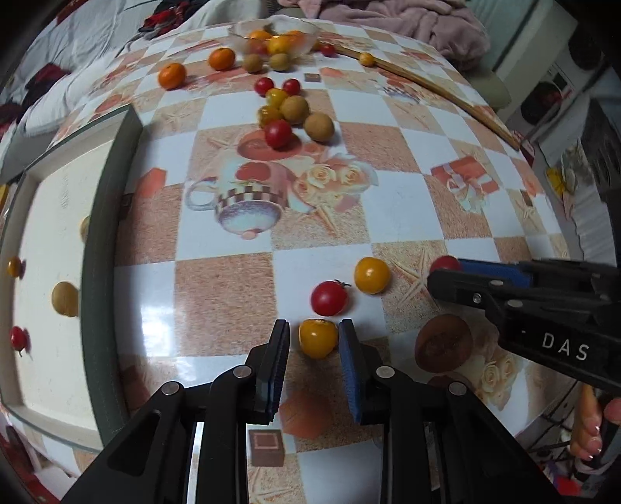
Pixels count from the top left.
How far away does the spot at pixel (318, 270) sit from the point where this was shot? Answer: Its depth is about 0.15 m.
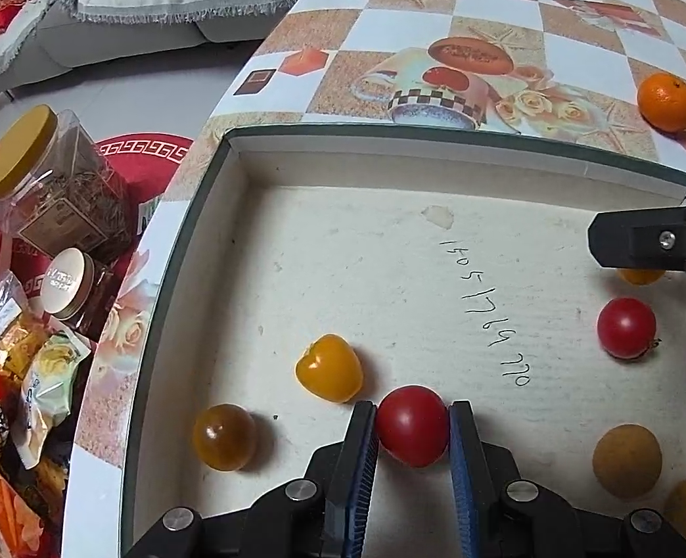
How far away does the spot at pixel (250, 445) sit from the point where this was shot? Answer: Its depth is about 0.12 m.
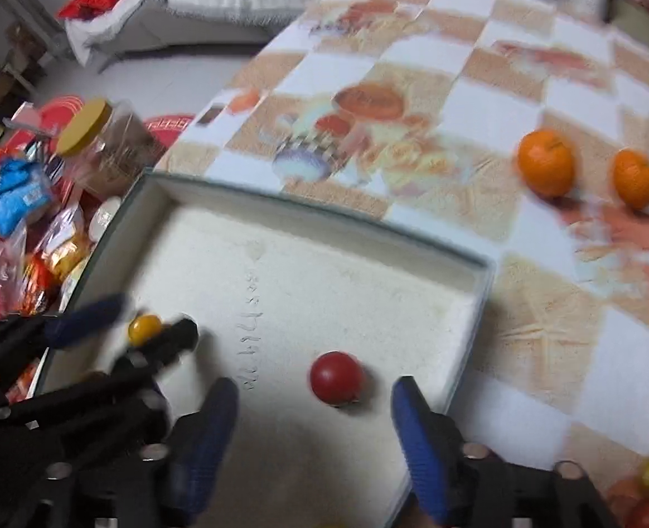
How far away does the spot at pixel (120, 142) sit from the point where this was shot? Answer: Its depth is about 0.41 m.
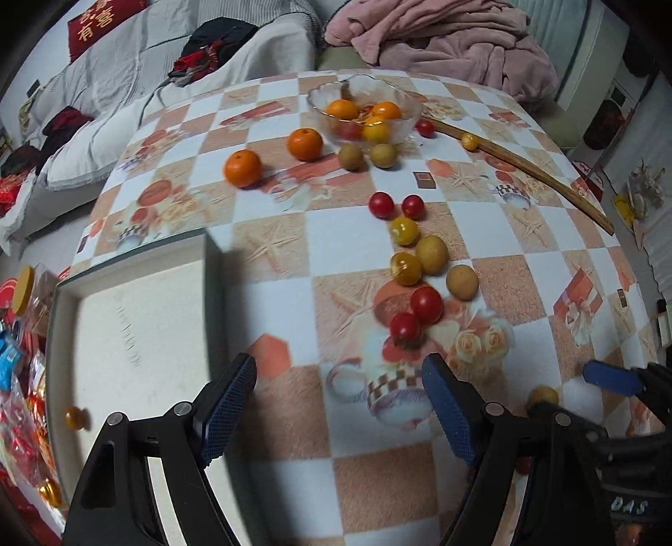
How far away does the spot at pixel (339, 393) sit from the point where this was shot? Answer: Its depth is about 0.16 m.
